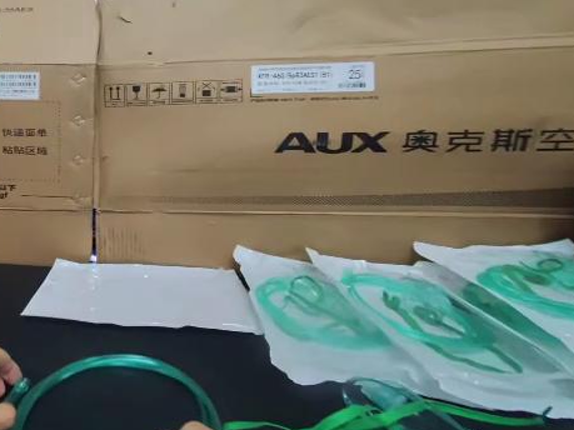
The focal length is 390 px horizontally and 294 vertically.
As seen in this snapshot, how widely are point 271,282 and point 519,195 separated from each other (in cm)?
33.9

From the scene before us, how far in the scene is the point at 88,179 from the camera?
1.614 ft

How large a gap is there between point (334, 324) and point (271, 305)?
6.3 cm

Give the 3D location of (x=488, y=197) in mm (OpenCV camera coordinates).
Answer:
(228, -36, 643)

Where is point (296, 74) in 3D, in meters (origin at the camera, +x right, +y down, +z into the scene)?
(0.015, -0.230, 0.517)

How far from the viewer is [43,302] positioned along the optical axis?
391mm

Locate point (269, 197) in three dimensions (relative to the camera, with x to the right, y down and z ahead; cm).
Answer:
(-2.3, -2.9, 56.3)

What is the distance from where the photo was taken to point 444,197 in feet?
2.061

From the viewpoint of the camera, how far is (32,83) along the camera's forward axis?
1.363 feet

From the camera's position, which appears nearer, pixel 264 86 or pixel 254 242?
pixel 264 86

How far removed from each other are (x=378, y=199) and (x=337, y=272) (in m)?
0.135

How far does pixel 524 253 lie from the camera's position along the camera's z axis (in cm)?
64.6

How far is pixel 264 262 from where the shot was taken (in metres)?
0.577

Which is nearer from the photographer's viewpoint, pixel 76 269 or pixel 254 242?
pixel 76 269

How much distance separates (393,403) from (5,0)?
723 millimetres

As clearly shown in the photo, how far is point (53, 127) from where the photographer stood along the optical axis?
1.468 feet

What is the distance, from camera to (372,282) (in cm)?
58.7

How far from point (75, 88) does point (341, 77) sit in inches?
13.13

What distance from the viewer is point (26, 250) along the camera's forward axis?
494mm

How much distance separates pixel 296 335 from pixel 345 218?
231 millimetres
